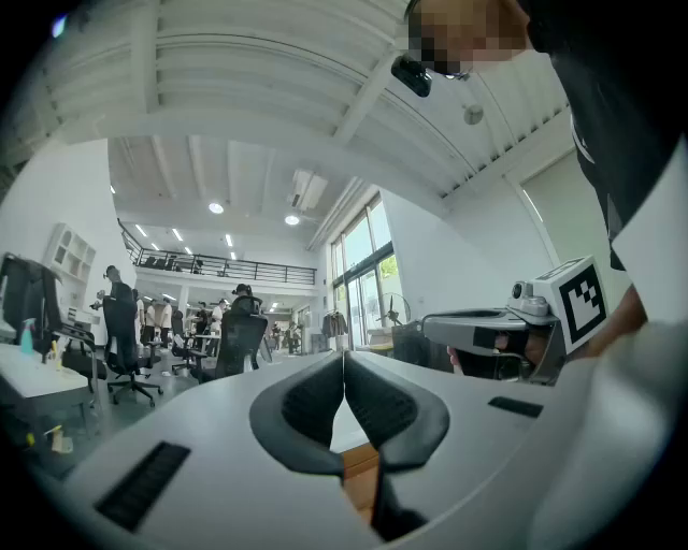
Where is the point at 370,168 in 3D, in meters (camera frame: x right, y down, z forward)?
(0.315, -1.294, 1.802)

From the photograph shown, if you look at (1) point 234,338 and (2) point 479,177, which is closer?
(1) point 234,338

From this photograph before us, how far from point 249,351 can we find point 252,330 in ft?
0.715

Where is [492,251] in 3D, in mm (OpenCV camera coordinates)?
(2338, -334, 2056)

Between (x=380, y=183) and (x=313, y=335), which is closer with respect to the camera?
(x=380, y=183)

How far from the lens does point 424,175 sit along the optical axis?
2.195 metres

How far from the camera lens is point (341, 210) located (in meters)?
5.633

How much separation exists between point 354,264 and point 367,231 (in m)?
1.297

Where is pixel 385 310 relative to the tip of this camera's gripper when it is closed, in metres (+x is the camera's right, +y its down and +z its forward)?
(1.152, 1.033, 4.417)

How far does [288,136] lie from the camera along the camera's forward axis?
1355mm

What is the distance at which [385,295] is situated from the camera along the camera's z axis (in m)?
4.556

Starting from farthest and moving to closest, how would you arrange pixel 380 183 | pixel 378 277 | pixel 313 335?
pixel 313 335 → pixel 378 277 → pixel 380 183

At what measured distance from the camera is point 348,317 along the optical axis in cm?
615.0

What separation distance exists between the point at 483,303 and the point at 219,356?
11.496 feet

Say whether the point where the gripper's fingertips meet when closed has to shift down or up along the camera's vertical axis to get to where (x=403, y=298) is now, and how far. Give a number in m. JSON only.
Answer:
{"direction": "down", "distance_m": 0.514}

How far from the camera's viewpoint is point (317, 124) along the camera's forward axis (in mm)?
1415

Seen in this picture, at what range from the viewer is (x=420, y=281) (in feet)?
10.629

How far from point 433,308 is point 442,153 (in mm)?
2668

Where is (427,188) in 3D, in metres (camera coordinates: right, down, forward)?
(1.401, -1.438, 2.429)

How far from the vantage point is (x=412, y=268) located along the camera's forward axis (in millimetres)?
3455

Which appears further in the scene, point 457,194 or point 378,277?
point 378,277

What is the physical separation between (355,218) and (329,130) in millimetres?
4626

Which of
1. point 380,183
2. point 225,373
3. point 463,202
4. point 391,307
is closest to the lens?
point 225,373

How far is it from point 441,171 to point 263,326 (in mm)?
3234

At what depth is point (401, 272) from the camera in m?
3.710

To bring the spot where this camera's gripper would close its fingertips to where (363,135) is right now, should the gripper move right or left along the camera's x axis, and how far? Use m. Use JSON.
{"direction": "right", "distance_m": 0.222}

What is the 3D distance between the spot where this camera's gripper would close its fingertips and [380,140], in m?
2.354
